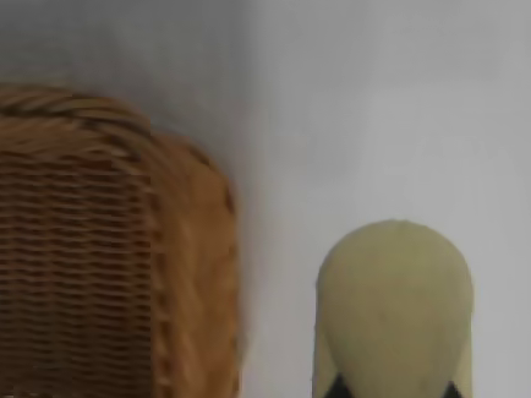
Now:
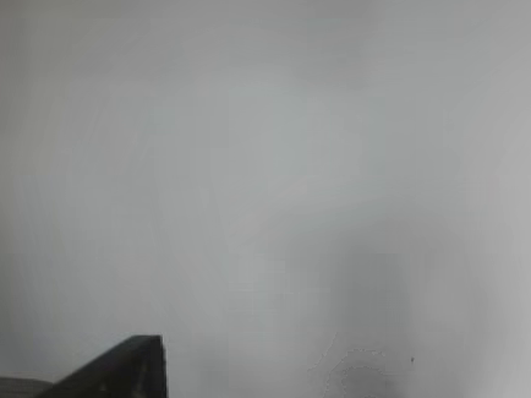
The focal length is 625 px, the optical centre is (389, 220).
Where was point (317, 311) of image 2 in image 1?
out of view
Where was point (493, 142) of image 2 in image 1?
out of view
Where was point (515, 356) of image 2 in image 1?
out of view
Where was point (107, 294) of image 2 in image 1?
out of view
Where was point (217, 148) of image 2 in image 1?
out of view
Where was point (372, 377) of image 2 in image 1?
out of view
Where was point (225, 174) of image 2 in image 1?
out of view
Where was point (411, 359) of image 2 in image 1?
out of view
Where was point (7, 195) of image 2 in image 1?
out of view
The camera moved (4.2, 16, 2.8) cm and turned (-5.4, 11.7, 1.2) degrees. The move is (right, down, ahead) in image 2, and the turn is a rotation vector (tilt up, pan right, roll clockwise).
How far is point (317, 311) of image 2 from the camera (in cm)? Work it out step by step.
Same point in image 1: out of view, so can't triangulate
Depth ≈ 30.2 cm
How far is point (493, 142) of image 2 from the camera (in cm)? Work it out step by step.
Same point in image 1: out of view, so can't triangulate
Depth ≈ 27.8 cm
